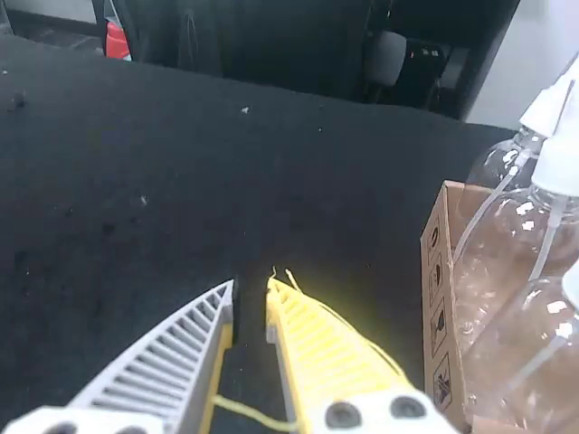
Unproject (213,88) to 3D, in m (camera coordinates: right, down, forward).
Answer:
(-0.068, -0.127, 0.423)

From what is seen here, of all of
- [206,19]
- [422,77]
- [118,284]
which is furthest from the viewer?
[422,77]

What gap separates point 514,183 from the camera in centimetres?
20.1

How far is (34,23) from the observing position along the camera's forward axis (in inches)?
57.34

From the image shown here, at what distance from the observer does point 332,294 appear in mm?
249

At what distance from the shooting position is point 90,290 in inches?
9.40

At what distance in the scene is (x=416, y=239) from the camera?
0.945ft

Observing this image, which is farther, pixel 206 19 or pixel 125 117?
pixel 206 19

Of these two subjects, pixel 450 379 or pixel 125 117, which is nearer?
pixel 450 379

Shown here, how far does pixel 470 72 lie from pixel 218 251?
1428 millimetres

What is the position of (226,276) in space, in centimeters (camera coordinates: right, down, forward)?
(-3.2, 4.0, 25.3)

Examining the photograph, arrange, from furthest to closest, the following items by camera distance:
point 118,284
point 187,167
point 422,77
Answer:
point 422,77 > point 187,167 > point 118,284

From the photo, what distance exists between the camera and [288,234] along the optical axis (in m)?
0.28

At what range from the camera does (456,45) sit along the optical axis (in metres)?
1.37

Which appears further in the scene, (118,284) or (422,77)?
(422,77)

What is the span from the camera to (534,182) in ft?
0.56

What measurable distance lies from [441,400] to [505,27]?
144.8 centimetres

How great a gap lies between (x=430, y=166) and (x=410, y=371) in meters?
0.19

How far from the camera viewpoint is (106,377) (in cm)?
8.2

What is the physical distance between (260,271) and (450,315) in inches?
4.41

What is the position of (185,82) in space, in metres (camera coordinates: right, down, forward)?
(-0.097, -0.133, 0.425)

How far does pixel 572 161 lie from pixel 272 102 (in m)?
0.29

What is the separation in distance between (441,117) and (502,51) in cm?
117.4
